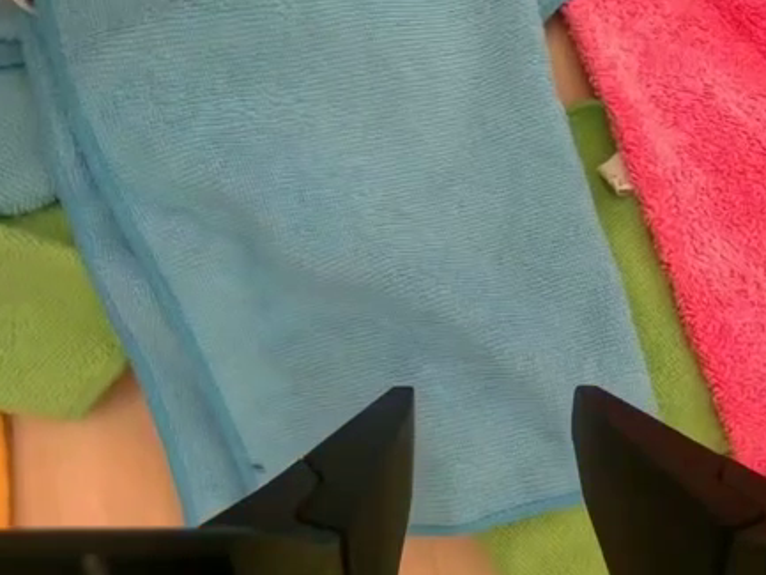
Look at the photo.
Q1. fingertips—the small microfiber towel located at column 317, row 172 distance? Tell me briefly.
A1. 141 millimeters from the fingertips.

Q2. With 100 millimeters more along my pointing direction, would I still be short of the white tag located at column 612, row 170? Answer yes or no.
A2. yes

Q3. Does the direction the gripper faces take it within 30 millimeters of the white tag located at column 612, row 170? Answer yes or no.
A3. no

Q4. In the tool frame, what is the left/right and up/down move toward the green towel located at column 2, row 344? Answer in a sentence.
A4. It's 184 millimeters left and 34 millimeters down.

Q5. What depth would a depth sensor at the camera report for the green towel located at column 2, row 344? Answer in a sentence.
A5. Its depth is about 221 millimeters.

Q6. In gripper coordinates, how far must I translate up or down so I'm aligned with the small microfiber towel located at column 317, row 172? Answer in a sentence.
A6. Shift 29 millimeters up.

